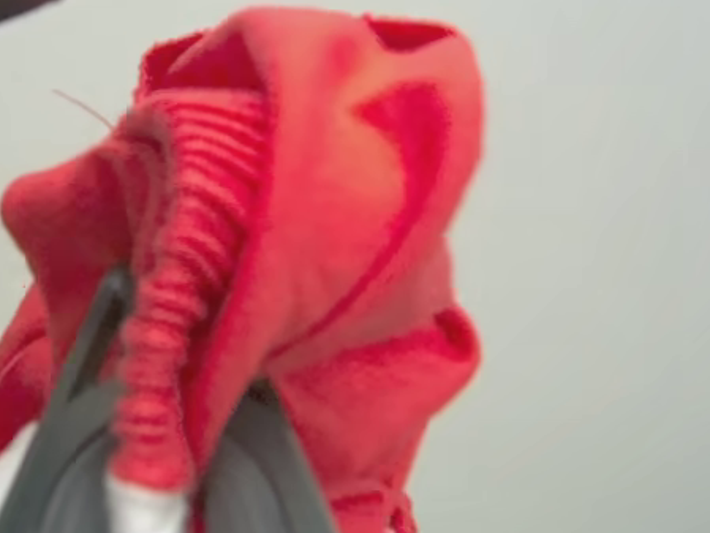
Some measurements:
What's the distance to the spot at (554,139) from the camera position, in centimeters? 57.8 centimeters.
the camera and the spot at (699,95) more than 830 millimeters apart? Nope.
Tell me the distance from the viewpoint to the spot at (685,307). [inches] 23.0 inches.
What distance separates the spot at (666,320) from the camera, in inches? 23.2 inches.
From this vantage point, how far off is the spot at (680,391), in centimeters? 60.0 centimeters.
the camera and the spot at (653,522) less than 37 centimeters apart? Nope.
